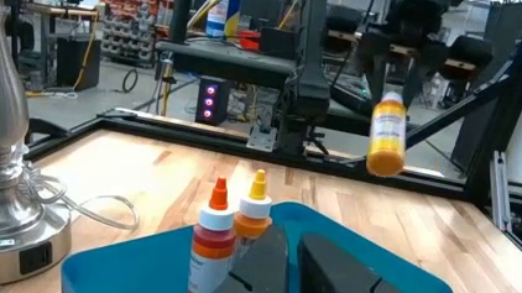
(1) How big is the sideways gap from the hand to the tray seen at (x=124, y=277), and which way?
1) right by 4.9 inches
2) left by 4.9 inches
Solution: 2
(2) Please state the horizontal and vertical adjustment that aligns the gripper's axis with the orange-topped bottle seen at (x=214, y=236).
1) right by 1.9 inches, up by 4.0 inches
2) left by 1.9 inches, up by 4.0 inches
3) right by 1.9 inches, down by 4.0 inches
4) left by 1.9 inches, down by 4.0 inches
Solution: 4
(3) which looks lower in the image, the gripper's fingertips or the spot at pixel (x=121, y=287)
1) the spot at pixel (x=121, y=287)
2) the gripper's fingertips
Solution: 1
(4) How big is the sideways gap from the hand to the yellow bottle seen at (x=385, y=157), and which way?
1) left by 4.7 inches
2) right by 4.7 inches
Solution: 2
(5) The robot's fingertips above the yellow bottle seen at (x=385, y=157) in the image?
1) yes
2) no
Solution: 2
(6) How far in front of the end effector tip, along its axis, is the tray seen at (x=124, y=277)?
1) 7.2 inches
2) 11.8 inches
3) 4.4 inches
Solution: 1
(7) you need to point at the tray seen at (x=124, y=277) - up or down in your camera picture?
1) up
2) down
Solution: 2
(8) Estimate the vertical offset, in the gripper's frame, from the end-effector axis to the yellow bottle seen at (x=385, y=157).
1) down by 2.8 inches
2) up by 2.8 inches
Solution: 1
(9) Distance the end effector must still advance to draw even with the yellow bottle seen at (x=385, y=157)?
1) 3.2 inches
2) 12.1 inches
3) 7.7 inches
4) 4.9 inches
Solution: 2
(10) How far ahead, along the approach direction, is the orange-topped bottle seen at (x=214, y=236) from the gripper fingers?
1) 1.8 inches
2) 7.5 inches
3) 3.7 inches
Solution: 2
